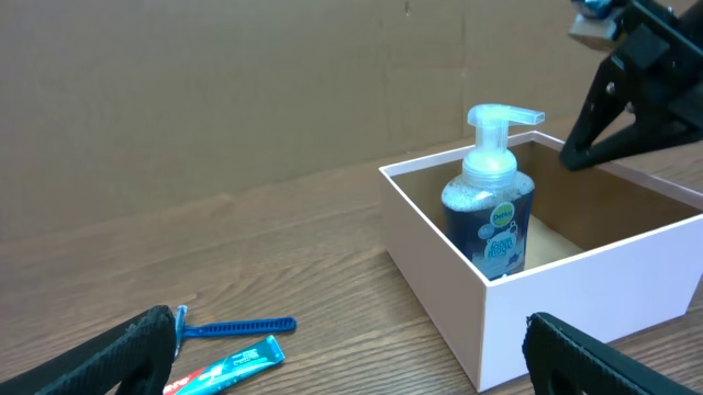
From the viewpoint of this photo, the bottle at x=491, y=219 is 11.1 inches away.
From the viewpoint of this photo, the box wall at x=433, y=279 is 11.0 inches away.
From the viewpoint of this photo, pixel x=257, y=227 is 19.4 inches away.
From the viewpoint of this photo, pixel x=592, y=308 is 9.2 inches away.
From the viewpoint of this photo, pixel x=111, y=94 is 19.6 inches away.
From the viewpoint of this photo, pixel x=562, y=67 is 26.3 inches away.
